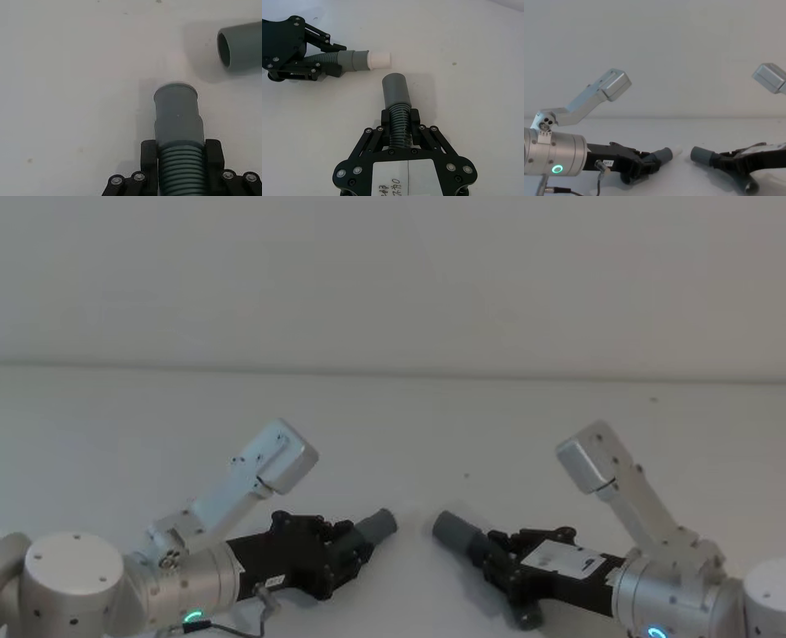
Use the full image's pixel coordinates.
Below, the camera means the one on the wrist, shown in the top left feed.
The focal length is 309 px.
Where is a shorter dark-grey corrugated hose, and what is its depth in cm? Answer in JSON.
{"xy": [178, 123], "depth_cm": 15.3}
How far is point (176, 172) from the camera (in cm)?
14.0
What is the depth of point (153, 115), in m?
0.174
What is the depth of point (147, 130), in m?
0.168
